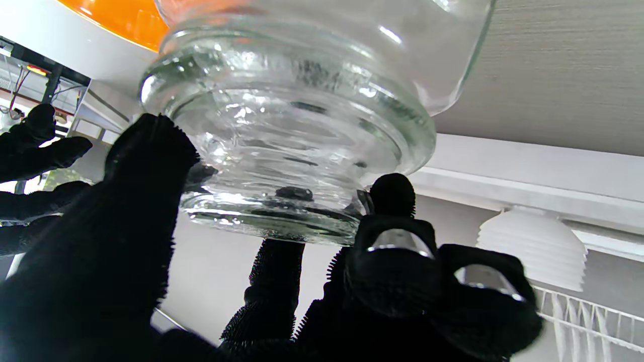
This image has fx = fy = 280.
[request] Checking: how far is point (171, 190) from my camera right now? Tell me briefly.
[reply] Along the camera's viewing axis, point (171, 190) is 7.3 centimetres out.
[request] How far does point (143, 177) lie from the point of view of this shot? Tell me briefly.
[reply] The camera's distance to point (143, 177) comes out to 6.9 centimetres.
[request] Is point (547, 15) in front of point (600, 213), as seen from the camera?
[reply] Yes
